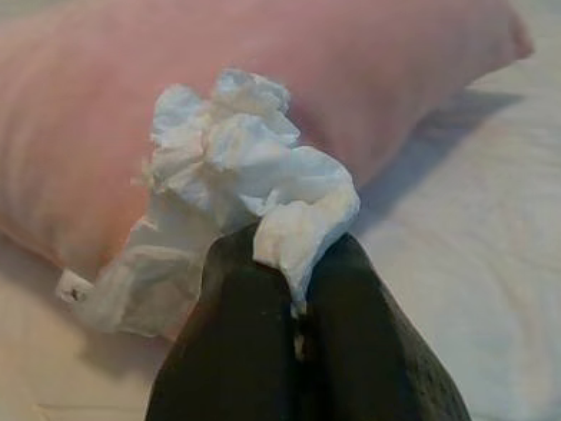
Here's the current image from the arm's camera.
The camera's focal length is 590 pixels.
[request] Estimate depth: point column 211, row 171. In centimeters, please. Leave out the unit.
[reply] 9.3
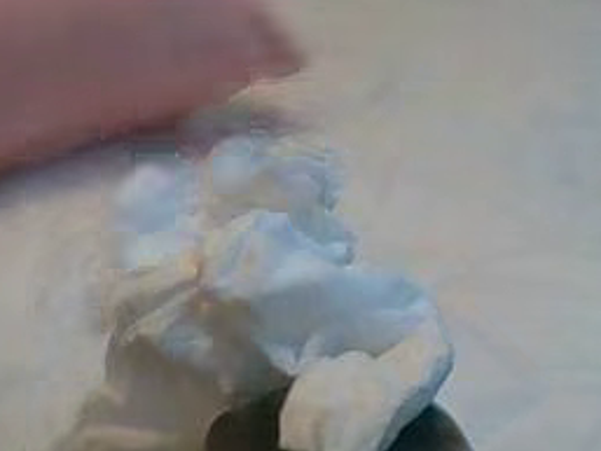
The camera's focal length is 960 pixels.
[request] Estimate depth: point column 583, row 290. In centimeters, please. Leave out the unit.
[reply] 47.4
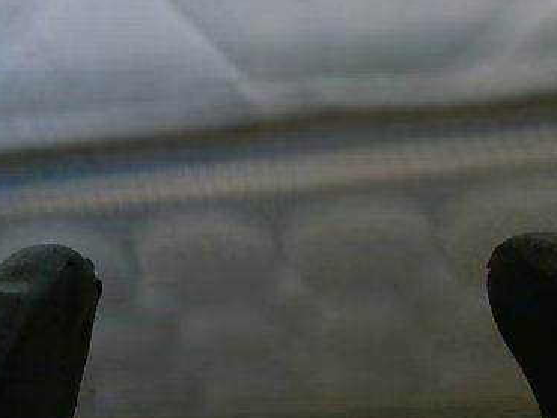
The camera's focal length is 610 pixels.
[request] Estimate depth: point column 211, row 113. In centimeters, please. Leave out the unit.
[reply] 22.2
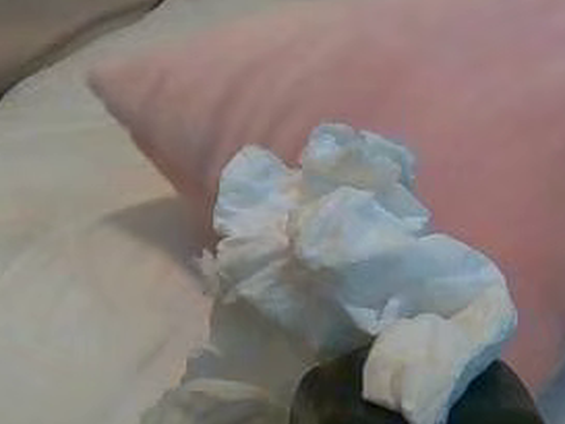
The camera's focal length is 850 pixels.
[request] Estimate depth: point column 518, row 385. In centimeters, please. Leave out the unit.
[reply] 7.6
